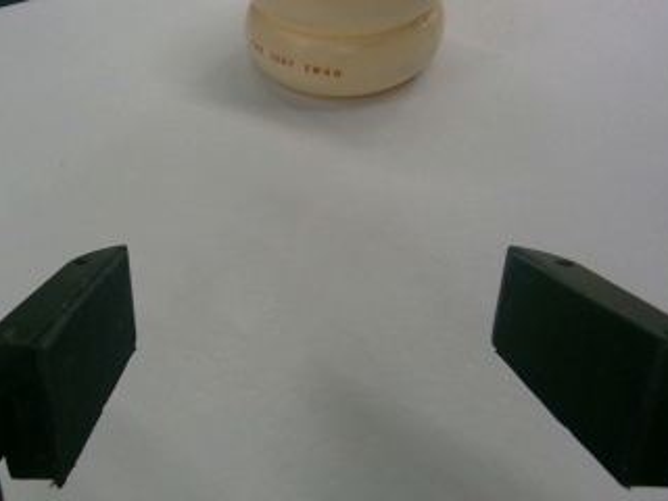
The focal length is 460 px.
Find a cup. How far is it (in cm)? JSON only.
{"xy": [345, 46], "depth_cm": 20.3}
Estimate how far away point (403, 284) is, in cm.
16.5
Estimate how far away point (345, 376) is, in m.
0.147
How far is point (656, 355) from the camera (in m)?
0.064
